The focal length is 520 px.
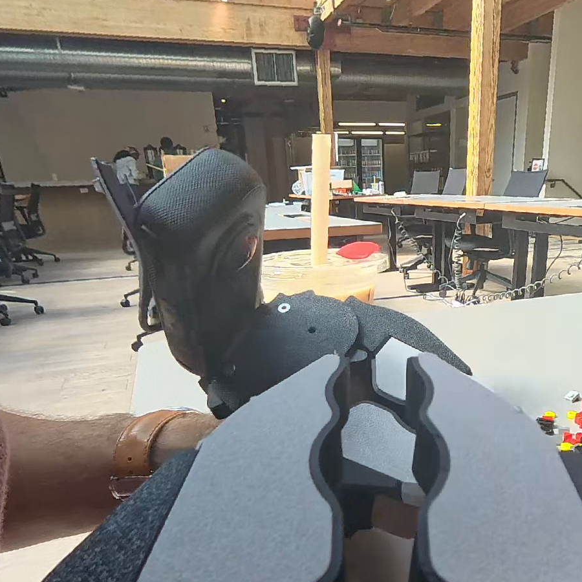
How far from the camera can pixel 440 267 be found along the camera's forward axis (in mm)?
4467

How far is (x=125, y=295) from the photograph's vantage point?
497.4 cm

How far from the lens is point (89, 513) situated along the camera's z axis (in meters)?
0.305

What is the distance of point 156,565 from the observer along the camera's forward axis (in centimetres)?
7.0

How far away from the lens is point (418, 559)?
0.215 ft

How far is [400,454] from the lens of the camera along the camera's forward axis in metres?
0.184
